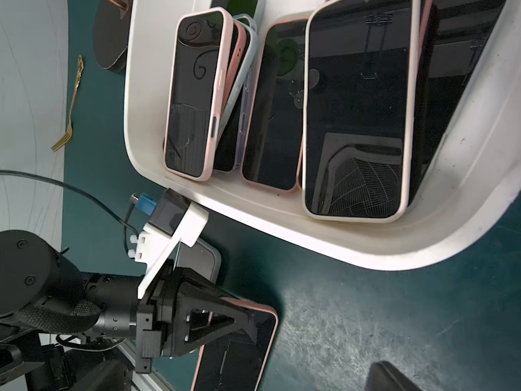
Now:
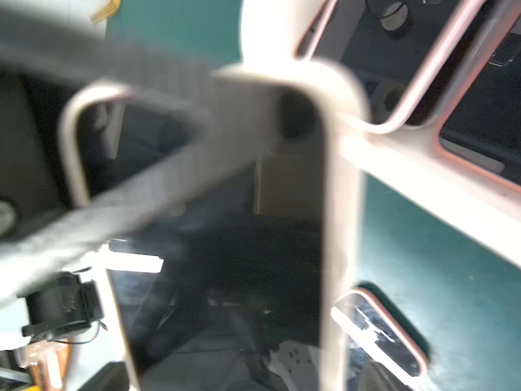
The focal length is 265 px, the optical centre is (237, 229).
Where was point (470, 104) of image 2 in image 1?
[250, 153]
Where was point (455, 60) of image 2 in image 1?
[233, 135]
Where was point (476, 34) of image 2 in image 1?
[238, 121]
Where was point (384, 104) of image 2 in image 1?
[197, 166]
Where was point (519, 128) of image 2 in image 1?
[271, 160]
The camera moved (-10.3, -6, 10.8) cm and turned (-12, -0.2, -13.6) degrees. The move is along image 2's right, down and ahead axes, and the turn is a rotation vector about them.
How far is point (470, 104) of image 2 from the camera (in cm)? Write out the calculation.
Match in image 1: (250, 153)
Lens distortion: small, but non-square pixels can throw off triangulation
Estimated depth ≈ 16.3 cm
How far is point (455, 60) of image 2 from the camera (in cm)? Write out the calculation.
Match in image 1: (233, 135)
Lens distortion: small, but non-square pixels can throw off triangulation
Estimated depth ≈ 15.8 cm
